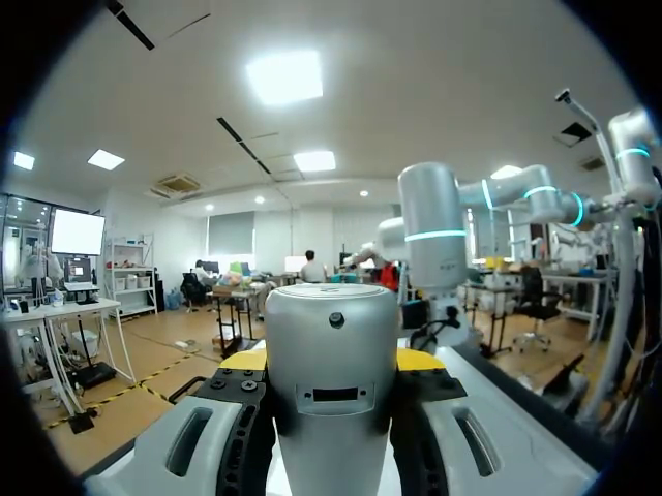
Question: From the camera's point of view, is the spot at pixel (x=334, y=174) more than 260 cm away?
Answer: Yes

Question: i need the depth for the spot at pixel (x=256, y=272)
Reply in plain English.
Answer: It's 505 cm away.

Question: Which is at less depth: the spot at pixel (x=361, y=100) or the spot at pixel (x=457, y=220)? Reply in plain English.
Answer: The spot at pixel (x=457, y=220) sits closer.

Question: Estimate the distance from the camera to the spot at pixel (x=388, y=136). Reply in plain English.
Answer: Looks like 256 cm.

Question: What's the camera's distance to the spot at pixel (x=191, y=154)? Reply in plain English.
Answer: Looks like 242 cm.

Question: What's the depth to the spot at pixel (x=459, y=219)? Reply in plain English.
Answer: That's 29 cm.

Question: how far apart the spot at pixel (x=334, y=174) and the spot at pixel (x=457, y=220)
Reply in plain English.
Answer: That's roughly 380 cm.

